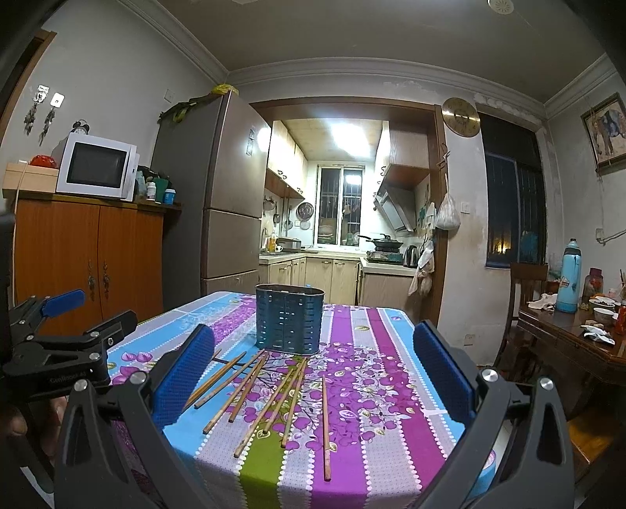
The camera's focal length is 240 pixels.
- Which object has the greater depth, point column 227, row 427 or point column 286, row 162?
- point column 286, row 162
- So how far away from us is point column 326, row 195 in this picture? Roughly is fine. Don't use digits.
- thirteen feet
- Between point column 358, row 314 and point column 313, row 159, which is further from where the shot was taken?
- point column 313, row 159
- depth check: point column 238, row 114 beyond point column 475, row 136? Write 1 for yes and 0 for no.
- 0
